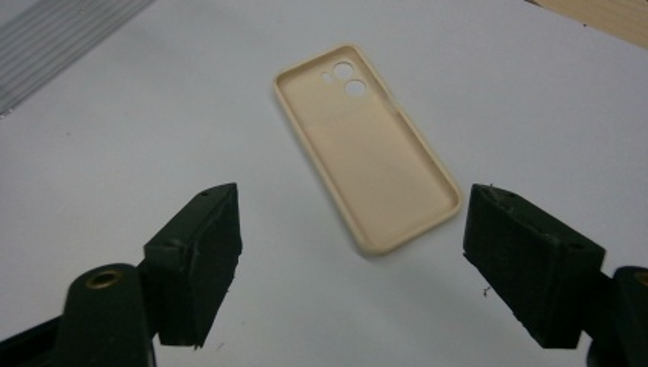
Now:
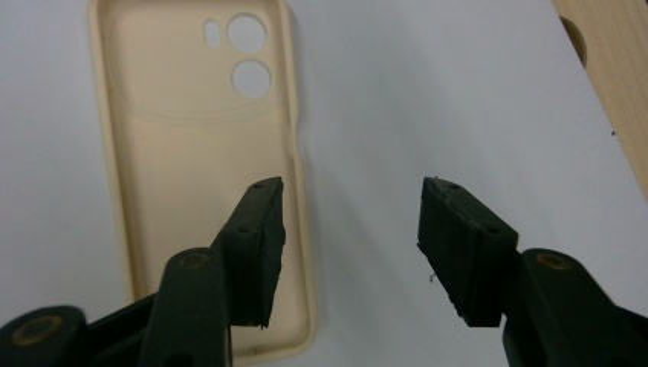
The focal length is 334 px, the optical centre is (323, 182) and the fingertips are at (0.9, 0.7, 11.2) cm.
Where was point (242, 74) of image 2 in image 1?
[349, 88]
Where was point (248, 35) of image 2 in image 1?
[344, 71]
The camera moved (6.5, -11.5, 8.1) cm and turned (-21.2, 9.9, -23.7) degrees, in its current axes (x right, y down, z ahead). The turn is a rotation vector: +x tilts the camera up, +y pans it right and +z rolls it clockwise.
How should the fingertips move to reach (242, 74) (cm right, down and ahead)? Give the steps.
Same point in image 1: (349, 88)
Lens distortion: small
Without the rotation = (349, 88) rotated by (21.2, -9.9, 23.7) degrees = (362, -52)
Parallax in y = -52 − 74 = -126 px
Pixels from centre = -52 − 182 = -234 px
Depth = (focal length × move down − pixels from centre × move ahead) ÷ parallax = (334 × (-11.5) − (-234) × 8.1) ÷ (-126) = (-3841 − (-1895.4)) ÷ (-126) = -1945.6 ÷ (-126) = 15.4 cm
Right of the camera = (x − centre x) × depth ÷ focal length = (242 − 323) × 15.4 ÷ 334 = -3.7 cm
Down from the camera = (y − centre y) × depth ÷ focal length = (74 − 182) × 15.4 ÷ 334 = -5.0 cm
Offset = (right, down, depth) − fingertips = (-3.7, -5.0, 15.4) − (0.9, 0.7, 11.2) = (-4.6, -5.7, 4.2) cm
Between the fingers? no
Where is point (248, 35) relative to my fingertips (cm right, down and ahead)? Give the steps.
Same point in image 1: (344, 71)
Lens distortion: small
Without the rotation = (344, 71) rotated by (21.2, -9.9, 23.7) degrees = (367, -77)
Parallax in x = 367 − 248 = 119 px
Pixels from centre = 367 − 323 = 44 px
Depth = (focal length × move right − pixels from centre × move ahead) ÷ parallax = (334 × 6.5 − 44 × 8.1) ÷ 119 = (2171 − 356.4) ÷ 119 = 1814.6 ÷ 119 = 15.2 cm
Right of the camera = (x − centre x) × depth ÷ focal length = (248 − 323) × 15.2 ÷ 334 = -3.4 cm
Down from the camera = (y − centre y) × depth ÷ focal length = (35 − 182) × 15.2 ÷ 334 = -6.7 cm
Offset = (right, down, depth) − fingertips = (-3.4, -6.7, 15.2) − (0.9, 0.7, 11.2) = (-4.3, -7.4, 4.0) cm
Between the fingers? no
